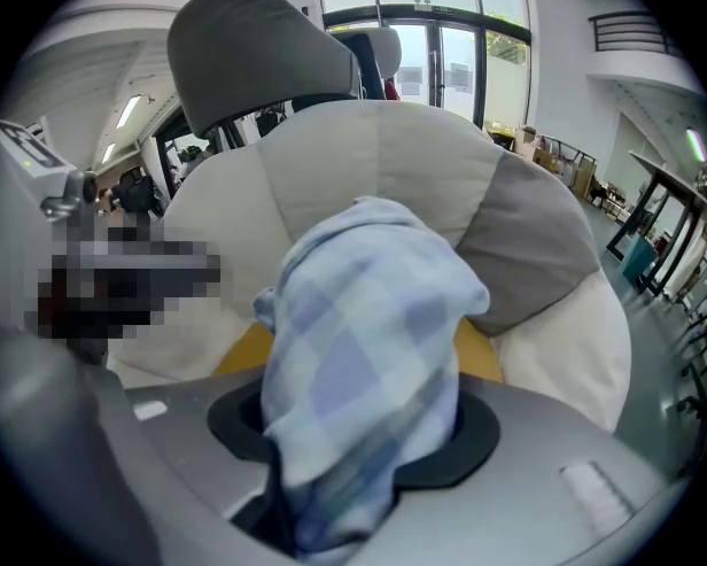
Give me the range from the camera to the spot at pixel x=417, y=153. [m] Format: JSON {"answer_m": 0.224}
Who's closer to the camera, the spot at pixel x=265, y=183 or the spot at pixel x=359, y=307? Format: JSON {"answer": "spot at pixel x=359, y=307"}
How far is the spot at pixel x=292, y=388 from the spot at pixel x=320, y=299, in m? Format: JSON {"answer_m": 0.056}
Checking: how far is the spot at pixel x=235, y=256 from my camera right now, in m? Format: JSON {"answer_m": 0.242}
Tell me whether the spot at pixel x=292, y=388 is closer to the camera than the spot at pixel x=243, y=183. Format: JSON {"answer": true}
depth from camera for the spot at pixel x=320, y=299
[m] Format: JSON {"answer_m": 0.088}
